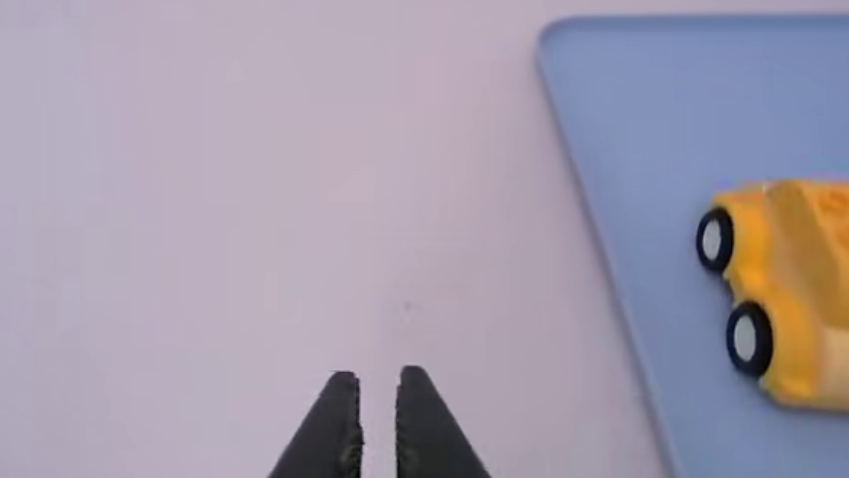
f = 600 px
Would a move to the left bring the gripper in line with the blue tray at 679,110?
no

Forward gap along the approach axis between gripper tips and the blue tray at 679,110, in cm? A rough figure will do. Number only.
26

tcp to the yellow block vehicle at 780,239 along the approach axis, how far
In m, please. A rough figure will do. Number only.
0.13

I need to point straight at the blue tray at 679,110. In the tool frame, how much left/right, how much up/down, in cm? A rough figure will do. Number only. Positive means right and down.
18, 4

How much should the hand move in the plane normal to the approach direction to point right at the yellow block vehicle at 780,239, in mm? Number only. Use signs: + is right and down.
161, 50

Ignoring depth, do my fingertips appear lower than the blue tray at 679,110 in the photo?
yes

